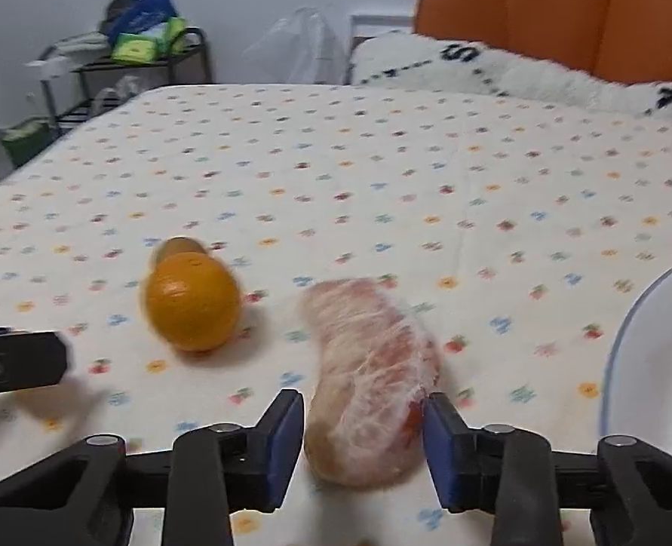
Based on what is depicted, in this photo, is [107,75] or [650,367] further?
[107,75]

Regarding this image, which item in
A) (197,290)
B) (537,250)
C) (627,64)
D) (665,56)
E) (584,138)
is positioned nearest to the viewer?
(197,290)

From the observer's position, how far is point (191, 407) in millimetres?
195

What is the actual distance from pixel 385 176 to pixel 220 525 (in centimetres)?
26.9

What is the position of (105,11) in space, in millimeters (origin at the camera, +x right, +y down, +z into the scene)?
(-822, -913, 1714)

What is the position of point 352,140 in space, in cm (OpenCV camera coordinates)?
(1.0, -8.6, 35.8)

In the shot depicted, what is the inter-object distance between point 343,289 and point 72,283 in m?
0.145

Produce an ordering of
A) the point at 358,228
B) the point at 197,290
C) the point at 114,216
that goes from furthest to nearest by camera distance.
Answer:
the point at 114,216 > the point at 358,228 > the point at 197,290

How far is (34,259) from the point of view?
0.279 metres

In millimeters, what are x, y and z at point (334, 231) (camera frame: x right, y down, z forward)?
(-1, -21, 277)

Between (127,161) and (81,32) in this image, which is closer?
(127,161)

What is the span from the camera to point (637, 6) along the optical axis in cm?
57.6

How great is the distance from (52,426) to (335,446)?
11.7cm

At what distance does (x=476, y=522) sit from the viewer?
150mm

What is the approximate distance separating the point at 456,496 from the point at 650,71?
2.201ft

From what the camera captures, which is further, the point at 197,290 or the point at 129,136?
the point at 129,136

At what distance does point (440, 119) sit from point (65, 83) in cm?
200.8

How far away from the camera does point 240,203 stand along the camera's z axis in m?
0.306

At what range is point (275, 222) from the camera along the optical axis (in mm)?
288

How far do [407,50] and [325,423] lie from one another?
0.641 metres

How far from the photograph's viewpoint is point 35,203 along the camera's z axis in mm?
332

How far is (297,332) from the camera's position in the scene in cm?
22.2

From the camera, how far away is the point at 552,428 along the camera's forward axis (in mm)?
173
